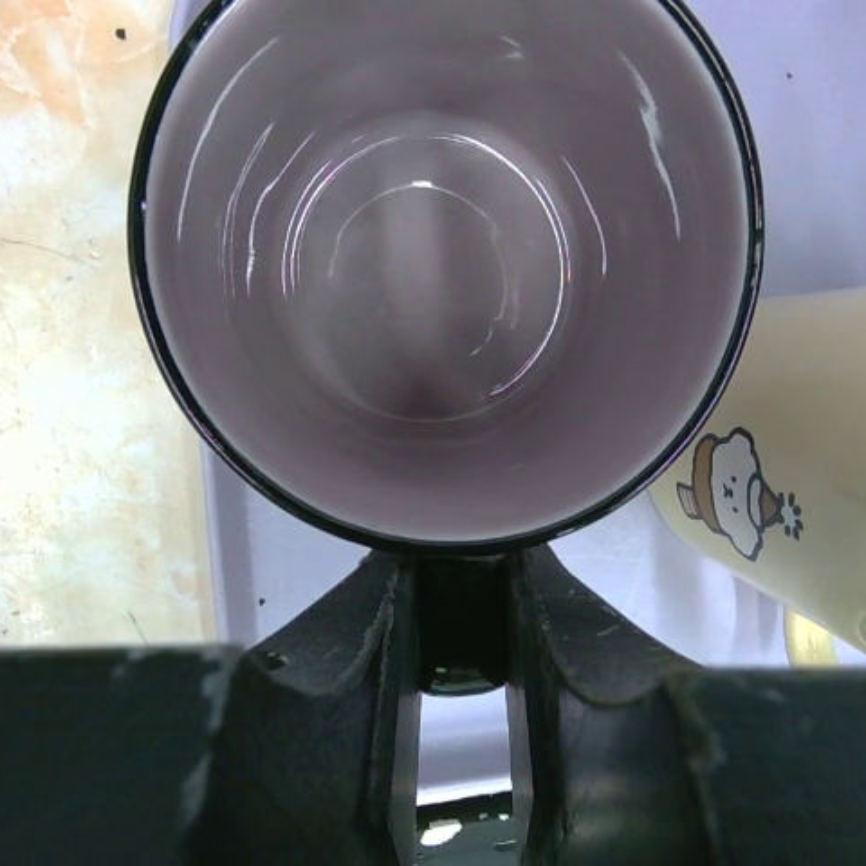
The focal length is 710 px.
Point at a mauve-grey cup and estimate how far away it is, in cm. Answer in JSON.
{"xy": [446, 235], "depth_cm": 15.9}
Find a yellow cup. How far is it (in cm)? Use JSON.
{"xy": [856, 477], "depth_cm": 11.5}
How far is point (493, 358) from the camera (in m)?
0.162
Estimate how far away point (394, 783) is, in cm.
6.9
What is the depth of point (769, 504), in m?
0.138
